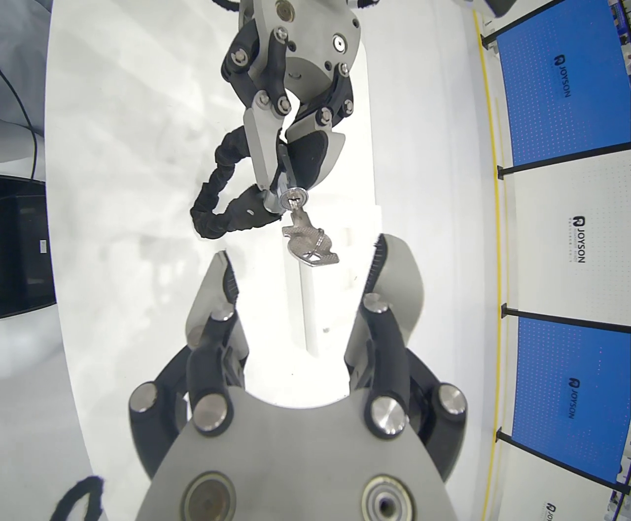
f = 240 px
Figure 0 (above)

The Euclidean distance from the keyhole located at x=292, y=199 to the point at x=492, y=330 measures 9.9 feet.
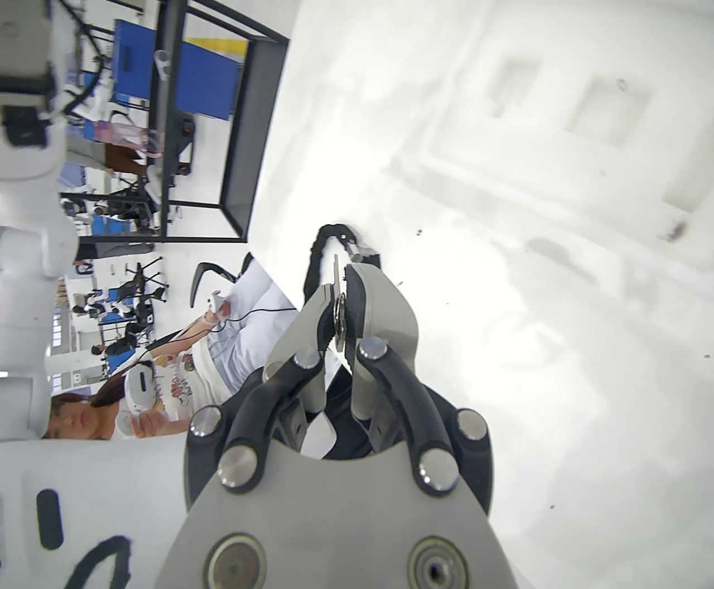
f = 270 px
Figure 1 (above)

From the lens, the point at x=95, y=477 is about 1.0 feet away.
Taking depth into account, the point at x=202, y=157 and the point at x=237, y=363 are 9.4 feet apart.
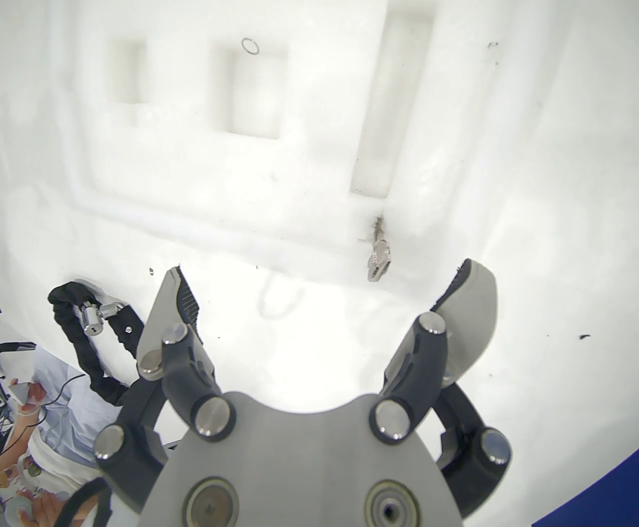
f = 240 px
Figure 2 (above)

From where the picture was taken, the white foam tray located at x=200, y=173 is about 0.5 feet away.
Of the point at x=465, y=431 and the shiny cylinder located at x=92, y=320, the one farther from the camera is the shiny cylinder located at x=92, y=320.
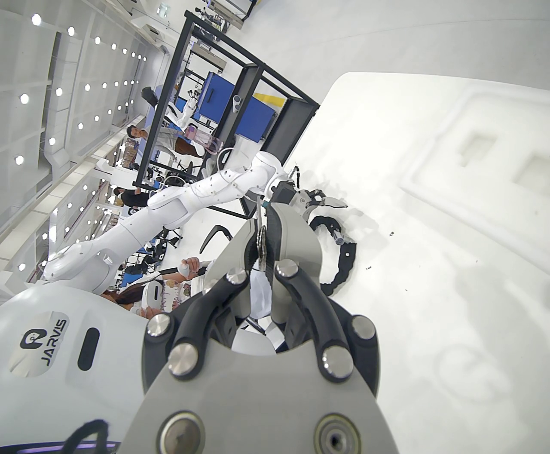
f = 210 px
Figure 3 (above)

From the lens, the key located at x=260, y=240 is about 0.4 feet away.
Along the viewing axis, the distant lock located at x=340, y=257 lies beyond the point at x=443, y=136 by 0.4 feet.
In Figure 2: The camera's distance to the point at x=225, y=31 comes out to 0.4 feet.
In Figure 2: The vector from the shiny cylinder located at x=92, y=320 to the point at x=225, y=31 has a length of 1.1 feet.
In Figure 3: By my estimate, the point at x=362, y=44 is 4.7 feet from the camera.
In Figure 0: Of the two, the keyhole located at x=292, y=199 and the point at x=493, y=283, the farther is the point at x=493, y=283.
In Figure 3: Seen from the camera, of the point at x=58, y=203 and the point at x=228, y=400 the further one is the point at x=58, y=203.
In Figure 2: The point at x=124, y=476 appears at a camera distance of 0.2 feet.
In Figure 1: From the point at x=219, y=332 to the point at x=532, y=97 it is 3.4 feet.
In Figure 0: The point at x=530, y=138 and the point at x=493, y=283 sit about 5.0 feet from each other.
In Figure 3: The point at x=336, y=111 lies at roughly 2.0 feet from the camera.
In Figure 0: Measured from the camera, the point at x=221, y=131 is 1.3 feet away.
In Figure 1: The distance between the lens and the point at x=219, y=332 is 3.2 feet.
